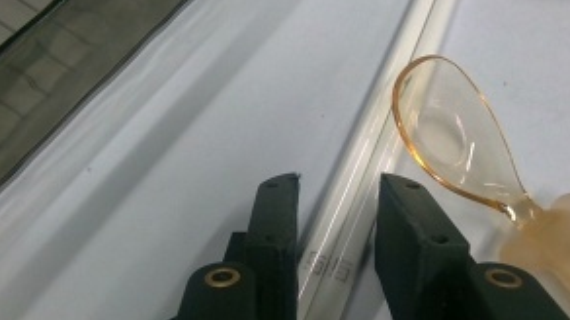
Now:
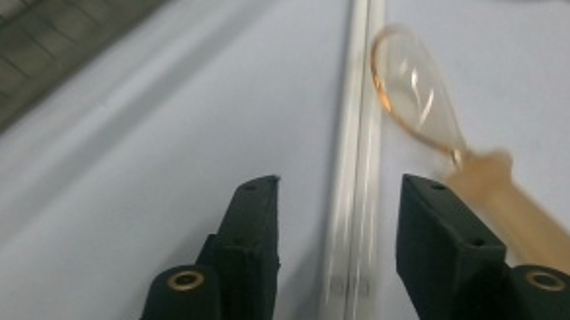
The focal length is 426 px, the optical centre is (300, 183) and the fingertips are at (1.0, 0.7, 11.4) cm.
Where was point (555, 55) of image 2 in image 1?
out of view
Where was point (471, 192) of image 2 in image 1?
[537, 258]
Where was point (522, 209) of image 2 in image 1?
out of view
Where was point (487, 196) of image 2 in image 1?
[557, 262]
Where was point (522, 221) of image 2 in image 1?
out of view
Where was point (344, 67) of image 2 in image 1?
[368, 97]
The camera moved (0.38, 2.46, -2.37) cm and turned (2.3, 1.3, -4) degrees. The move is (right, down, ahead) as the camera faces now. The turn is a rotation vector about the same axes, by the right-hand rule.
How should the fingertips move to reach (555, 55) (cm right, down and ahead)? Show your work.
In image 1: out of view, so can't triangulate
Estimated depth ≈ 16.0 cm
Right of the camera ≈ 9.7 cm
Down from the camera ≈ -4.9 cm
Offset = (right, down, depth) − fingertips = (9.7, -4.9, 16.0) − (1.0, 0.7, 11.4) = (8.7, -5.6, 4.6) cm
If I closed now, would that point be between the fingertips? no
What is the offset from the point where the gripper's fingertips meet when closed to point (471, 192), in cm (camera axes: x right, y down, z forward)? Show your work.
In image 1: (537, 258)
Lens distortion: small
With the camera's turn undone = (537, 258) rotated by (-2.3, -1.3, 4) degrees = (520, 291)
Shift in y = 291 − 192 = 99 px
Pixels from centre = 291 − 183 = 108 px
Depth = (focal length × move down − pixels from centre × move ahead) ÷ shift = (426 × 2.46 − 108 × (-2.37)) ÷ 99 = (1047.96 − (-255.96)) ÷ 99 = 1303.92 ÷ 99 = 13.2 cm
Right of the camera = (x − centre x) × depth ÷ focal length = (471 − 300) × 13.2 ÷ 426 = 5.3 cm
Down from the camera = (y − centre y) × depth ÷ focal length = (192 − 183) × 13.2 ÷ 426 = 0.3 cm
Offset = (right, down, depth) − fingertips = (5.3, 0.3, 13.2) − (1.0, 0.7, 11.4) = (4.3, -0.4, 1.8) cm
If I closed now, would that point be between the fingertips? no
